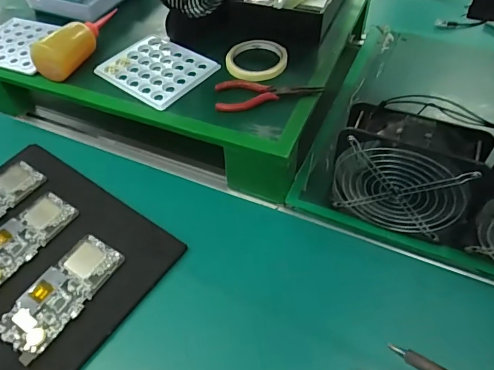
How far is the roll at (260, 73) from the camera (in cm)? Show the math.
Edges: (225, 60), (287, 60)
Real size parallel to the image plane ≈ 9.8 cm
Size in pixels = 287 − 225 = 62 px
Focal length ≈ 410 px
Distance = focal length × real size / size in pixels = 410 × 9.8 / 62 = 64.8 cm
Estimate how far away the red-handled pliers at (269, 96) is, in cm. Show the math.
Edges: (214, 90), (323, 90)
Real size parallel to the image plane ≈ 15.5 cm
Size in pixels = 323 − 214 = 109 px
Distance = focal length × real size / size in pixels = 410 × 15.5 / 109 = 58.3 cm
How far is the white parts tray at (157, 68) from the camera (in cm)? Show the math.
Edges: (94, 72), (220, 65)
Real size parallel to the image plane ≈ 20.1 cm
Size in pixels = √((220 − 94)² + (72 − 65)²) = 126 px
Distance = focal length × real size / size in pixels = 410 × 20.1 / 126 = 65.4 cm
